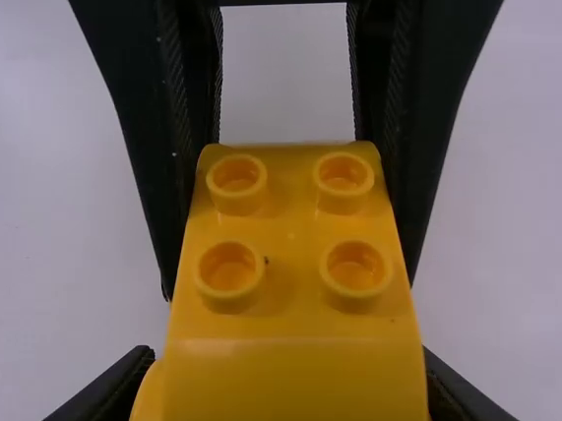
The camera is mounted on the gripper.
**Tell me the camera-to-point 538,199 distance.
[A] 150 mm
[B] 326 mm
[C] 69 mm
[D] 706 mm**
[A] 150 mm

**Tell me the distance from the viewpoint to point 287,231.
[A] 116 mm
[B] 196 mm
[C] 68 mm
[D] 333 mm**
[C] 68 mm

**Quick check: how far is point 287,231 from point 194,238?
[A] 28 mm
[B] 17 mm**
[B] 17 mm

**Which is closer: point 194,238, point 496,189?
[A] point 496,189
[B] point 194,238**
[B] point 194,238

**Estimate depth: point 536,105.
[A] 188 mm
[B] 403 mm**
[A] 188 mm

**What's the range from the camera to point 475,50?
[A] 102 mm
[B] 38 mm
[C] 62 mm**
[C] 62 mm

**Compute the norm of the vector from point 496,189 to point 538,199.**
16 mm.

